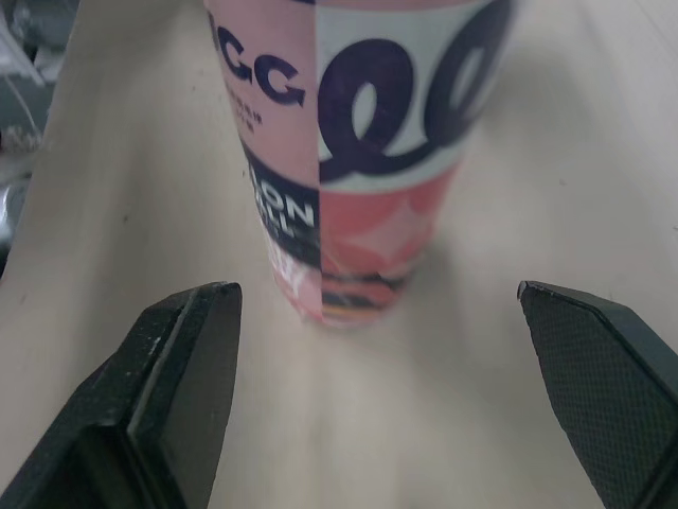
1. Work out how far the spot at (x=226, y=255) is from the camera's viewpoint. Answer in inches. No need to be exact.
About 7 inches
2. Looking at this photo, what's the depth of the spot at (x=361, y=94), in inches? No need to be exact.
About 3 inches
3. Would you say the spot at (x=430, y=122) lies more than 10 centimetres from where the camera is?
No
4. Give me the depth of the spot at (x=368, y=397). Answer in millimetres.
About 161 millimetres
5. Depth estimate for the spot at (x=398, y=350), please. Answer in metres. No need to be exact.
About 0.17 metres
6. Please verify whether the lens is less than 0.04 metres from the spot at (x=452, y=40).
No
